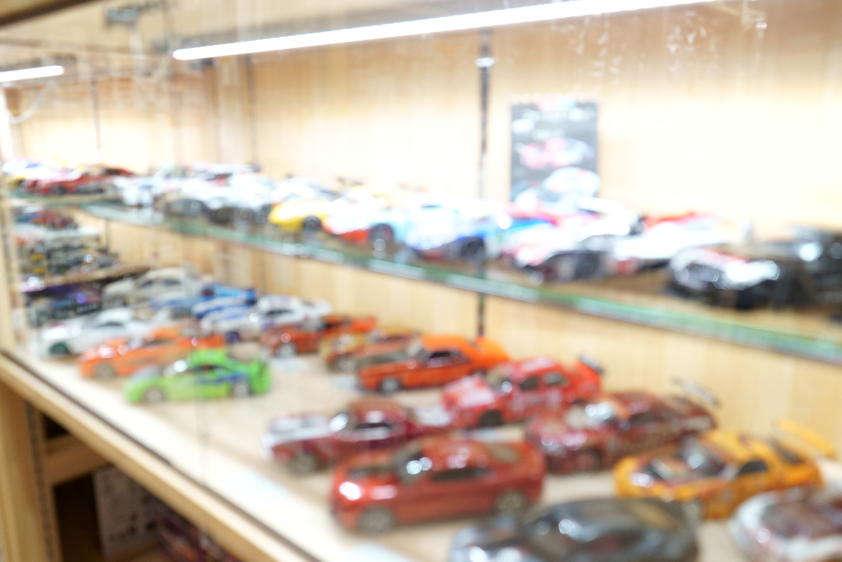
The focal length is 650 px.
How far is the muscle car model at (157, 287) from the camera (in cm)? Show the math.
Opposite edges: (101, 294), (200, 280)
Real size ≈ 26.1 cm
Size in the image = √((200 − 101)² + (294 − 280)²) = 100 px
Depth = focal length × real size / size in the image = 650 × 26.1 / 100 = 169.7 cm
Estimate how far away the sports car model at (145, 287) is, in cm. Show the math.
Opposite edges: (101, 292), (199, 279)
Real size ≈ 25.9 cm
Size in the image = √((199 − 101)² + (292 − 279)²) = 99 px
Depth = focal length × real size / size in the image = 650 × 25.9 / 99 = 170.1 cm
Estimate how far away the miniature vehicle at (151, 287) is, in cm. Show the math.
Opposite edges: (101, 293), (199, 280)
Real size ≈ 26.1 cm
Size in the image = √((199 − 101)² + (293 − 280)²) = 99 px
Depth = focal length × real size / size in the image = 650 × 26.1 / 99 = 171.4 cm
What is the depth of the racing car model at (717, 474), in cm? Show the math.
Opposite edges: (621, 496), (783, 444)
Real size ≈ 21.7 cm
Size in the image = √((783 − 621)² + (496 − 444)²) = 170 px
Depth = focal length × real size / size in the image = 650 × 21.7 / 170 = 83.0 cm
